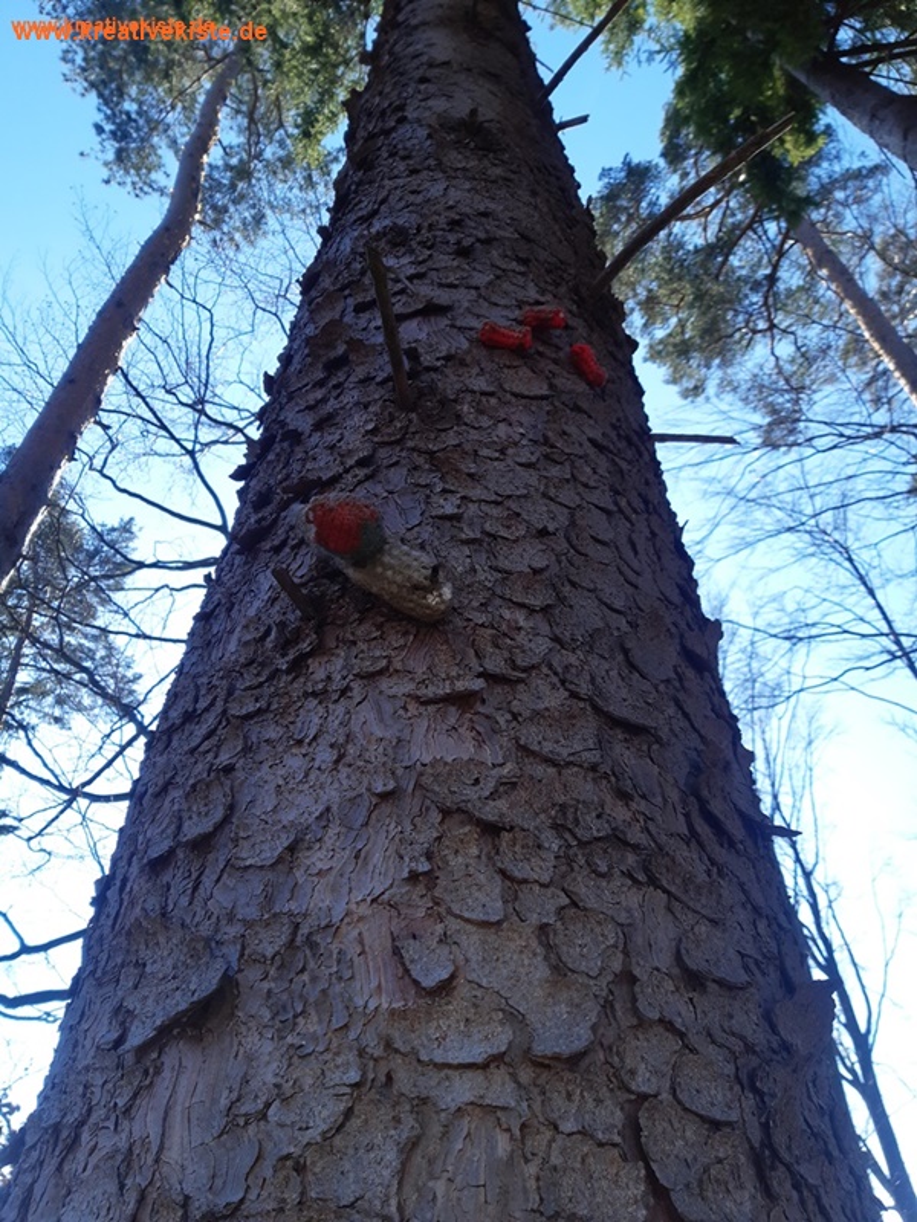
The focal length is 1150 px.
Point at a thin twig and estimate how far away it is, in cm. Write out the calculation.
Pixel: (690, 199)
Opposite edges: (590, 289), (792, 113)
Size in pixels = √((792 - 590)² + (289 - 113)²) = 268 px
True size ≈ 28.2 cm
Distance = focal length × true size / size in pixels = 1150 × 28.2 / 268 = 121.0 cm
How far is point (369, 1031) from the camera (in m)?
0.653
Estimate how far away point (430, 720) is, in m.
0.788
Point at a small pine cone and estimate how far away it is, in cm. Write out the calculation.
Pixel: (376, 556)
Opposite edges: (311, 503), (445, 613)
Size in pixels = √((445 - 311)² + (613 - 503)²) = 173 px
True size ≈ 12.3 cm
Distance = focal length × true size / size in pixels = 1150 × 12.3 / 173 = 81.8 cm
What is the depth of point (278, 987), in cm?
68.2
